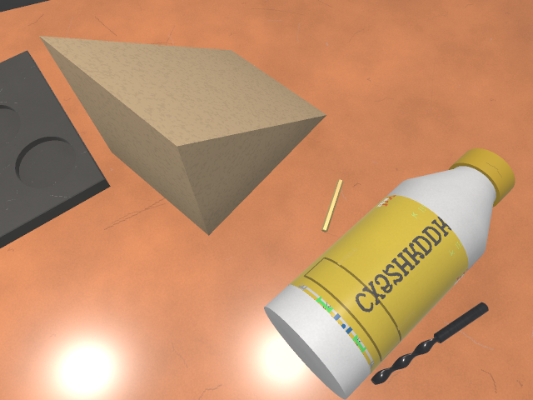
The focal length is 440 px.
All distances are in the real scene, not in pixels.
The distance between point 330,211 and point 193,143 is 11 cm.
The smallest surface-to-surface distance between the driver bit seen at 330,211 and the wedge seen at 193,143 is 3 cm.
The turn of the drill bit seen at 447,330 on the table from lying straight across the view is 31 deg.
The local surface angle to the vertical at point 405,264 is 81 deg.
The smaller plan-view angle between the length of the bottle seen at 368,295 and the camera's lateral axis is 42 deg.
